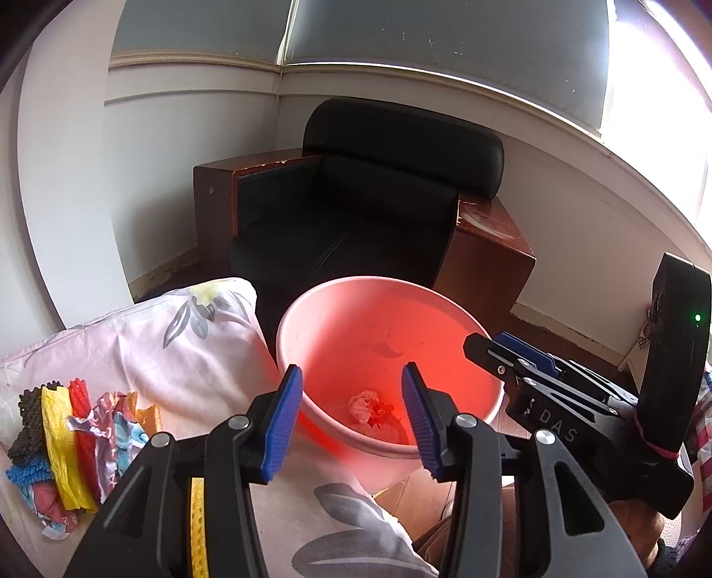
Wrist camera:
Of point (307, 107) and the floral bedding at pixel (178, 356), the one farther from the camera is point (307, 107).
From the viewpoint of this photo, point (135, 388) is 18.8 cm away.
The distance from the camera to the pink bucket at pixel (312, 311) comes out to 30.1 cm.
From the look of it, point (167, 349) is 23.3 cm from the camera.
